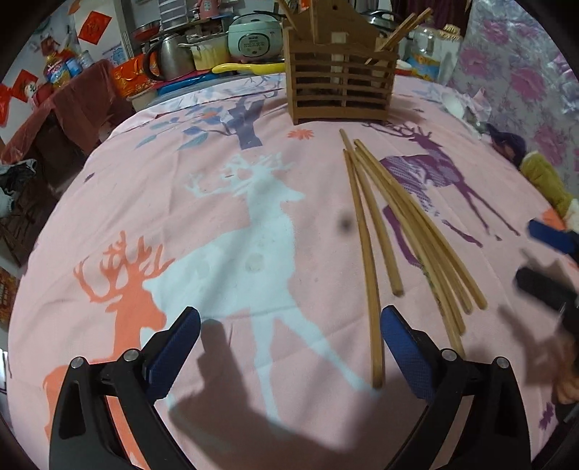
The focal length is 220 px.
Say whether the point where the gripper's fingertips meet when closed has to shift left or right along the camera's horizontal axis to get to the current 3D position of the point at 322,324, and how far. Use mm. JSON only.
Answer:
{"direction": "right", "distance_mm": 18}

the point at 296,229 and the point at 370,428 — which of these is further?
the point at 296,229

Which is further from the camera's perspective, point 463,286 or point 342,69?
point 342,69

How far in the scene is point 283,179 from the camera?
0.622 feet

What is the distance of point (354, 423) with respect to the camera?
85 mm

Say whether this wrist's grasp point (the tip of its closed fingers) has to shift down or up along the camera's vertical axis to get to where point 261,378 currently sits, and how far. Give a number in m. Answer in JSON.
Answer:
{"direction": "down", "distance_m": 0.035}

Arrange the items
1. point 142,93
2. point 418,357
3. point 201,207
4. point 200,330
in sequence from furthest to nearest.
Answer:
1. point 142,93
2. point 201,207
3. point 200,330
4. point 418,357

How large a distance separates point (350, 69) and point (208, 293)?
29.5 centimetres

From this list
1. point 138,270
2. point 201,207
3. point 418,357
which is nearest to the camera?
point 418,357

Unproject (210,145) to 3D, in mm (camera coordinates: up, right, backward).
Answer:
(116, -92, -227)

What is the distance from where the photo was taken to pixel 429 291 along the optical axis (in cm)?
12.7

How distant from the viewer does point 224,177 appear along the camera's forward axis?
19.3 centimetres

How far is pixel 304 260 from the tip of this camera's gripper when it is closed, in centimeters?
3.0

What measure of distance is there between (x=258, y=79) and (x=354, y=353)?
0.548 m

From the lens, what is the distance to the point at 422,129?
26.2 centimetres

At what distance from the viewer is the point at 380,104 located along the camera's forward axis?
25.6 cm

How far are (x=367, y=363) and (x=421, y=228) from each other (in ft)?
0.367

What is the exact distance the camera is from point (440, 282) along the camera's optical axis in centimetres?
12.8

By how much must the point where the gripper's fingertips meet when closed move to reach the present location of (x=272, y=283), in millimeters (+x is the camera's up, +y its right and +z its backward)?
(12, -11, -4)

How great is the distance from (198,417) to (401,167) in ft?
0.884

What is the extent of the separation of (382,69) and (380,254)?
0.831ft

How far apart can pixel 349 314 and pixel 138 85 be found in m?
2.105

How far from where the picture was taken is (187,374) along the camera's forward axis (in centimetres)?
9.9

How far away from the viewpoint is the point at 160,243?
0.498 ft

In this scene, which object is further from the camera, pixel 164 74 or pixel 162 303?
pixel 164 74

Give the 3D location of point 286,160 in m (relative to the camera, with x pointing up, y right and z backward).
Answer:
(0.083, -0.004, -0.207)

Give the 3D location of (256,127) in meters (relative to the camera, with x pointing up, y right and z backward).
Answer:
(0.152, -0.044, -0.253)
